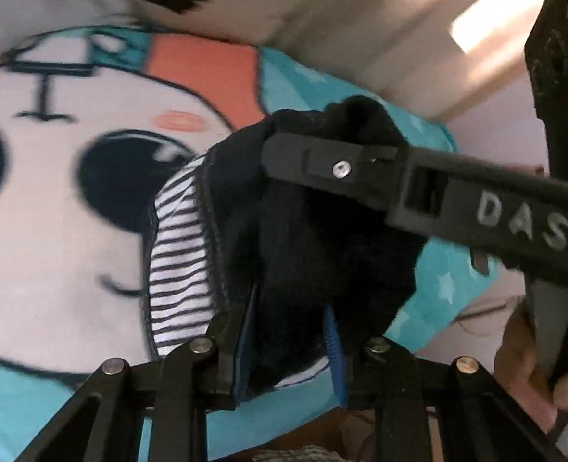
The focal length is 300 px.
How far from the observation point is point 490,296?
0.783m

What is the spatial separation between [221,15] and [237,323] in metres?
0.292

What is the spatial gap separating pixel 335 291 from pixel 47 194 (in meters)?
0.195

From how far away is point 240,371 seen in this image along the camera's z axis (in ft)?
0.239

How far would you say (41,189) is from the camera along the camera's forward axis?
0.154 m

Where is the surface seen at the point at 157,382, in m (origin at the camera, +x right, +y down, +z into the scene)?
(-0.035, 0.043, 0.069)

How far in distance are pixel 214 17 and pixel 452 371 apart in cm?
33.3

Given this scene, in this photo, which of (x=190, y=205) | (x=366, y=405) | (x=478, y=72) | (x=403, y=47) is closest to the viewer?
(x=366, y=405)

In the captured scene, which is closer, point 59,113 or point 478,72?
point 59,113

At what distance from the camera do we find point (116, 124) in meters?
0.200

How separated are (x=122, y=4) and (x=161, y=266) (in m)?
0.270

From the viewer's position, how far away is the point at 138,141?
20.9cm

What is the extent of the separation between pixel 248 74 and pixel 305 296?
0.929ft

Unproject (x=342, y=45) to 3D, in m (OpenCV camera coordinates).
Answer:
(0.088, -0.283, 0.382)

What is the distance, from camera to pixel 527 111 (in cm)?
72.7

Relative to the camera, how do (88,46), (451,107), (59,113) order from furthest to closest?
(451,107)
(88,46)
(59,113)

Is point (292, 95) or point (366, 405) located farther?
point (292, 95)

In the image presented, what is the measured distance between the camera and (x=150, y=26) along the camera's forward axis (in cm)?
24.3

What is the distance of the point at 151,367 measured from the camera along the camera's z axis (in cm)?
7.4

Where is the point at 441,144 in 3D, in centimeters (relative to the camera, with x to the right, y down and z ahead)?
(36.6, -19.6, 59.6)

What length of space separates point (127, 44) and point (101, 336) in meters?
0.263

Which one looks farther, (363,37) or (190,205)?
(363,37)

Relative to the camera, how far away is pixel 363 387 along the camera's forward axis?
6.6 cm
